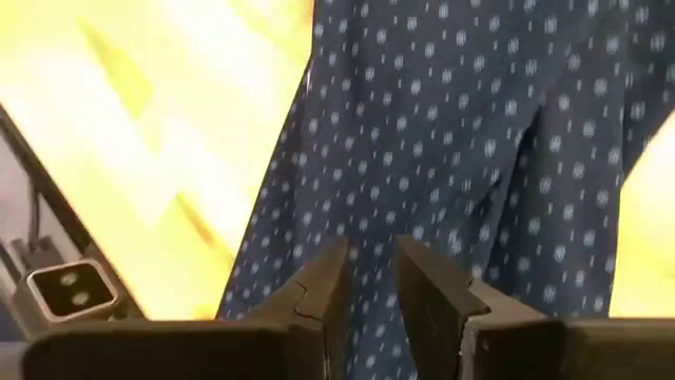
The estimated depth of the spot at [255, 260] from the camera is 8.9 inches.
The distance of the spot at [558, 138] from the spot at [255, 260] is about 7.3 inches.
The straight-line distance between the spot at [73, 73] and the spot at [231, 38] is 6.6 inches.
